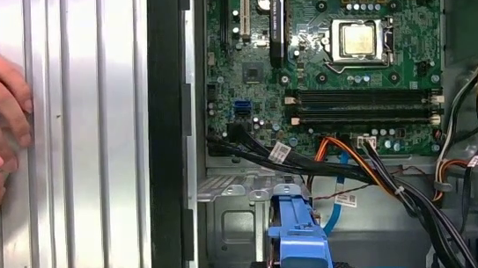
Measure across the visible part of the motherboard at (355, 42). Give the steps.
Real size ~ 24.4 cm
Edge pixels: (207, 42), (440, 42)
Size in the image = 440 - 207 = 233 px
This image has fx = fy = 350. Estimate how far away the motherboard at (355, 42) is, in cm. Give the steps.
Depth = focal length * real size / size in the image = 350 * 24.4 / 233 = 36.7 cm
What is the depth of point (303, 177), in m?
0.32
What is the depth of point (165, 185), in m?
0.21
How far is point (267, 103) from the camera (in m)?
0.36
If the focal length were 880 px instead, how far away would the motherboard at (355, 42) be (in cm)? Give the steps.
Depth = focal length * real size / size in the image = 880 * 24.4 / 233 = 92.2 cm
